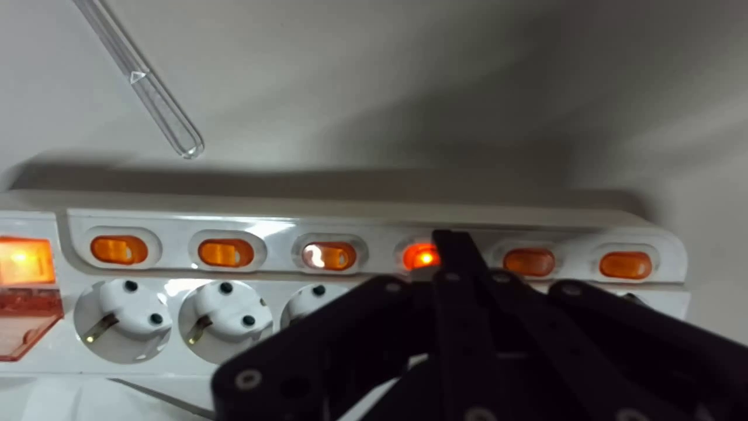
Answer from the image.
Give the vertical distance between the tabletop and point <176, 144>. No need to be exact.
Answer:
0 mm
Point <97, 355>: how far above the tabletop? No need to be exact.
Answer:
35 mm
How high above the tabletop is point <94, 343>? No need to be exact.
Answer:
32 mm
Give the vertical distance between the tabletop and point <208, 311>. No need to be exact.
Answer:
22 mm
